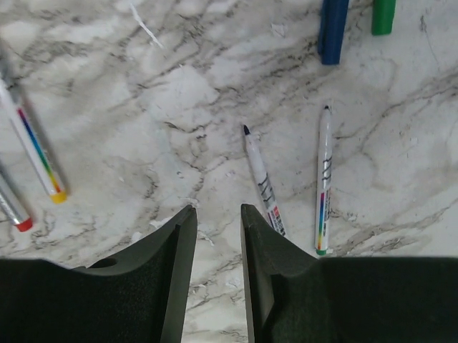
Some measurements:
(1) Seen from the camera, does reaching the yellow cap at (x=59, y=198) from its right put the hand between the green cap at (x=383, y=23) and the yellow cap at (x=59, y=198)?
Solution: yes
(2) If the image were rotated 180 degrees, which side would the green cap at (x=383, y=23) be on, right or left?
Solution: left
(3) For a loop over y counting up from 0 in top-left-origin pixel coordinates, which is reached first, the green cap at (x=383, y=23) or the yellow cap at (x=59, y=198)?
Solution: the green cap
(4) Would the yellow cap at (x=59, y=198) sit on the right once the photo is rotated through 180 degrees?
Solution: yes
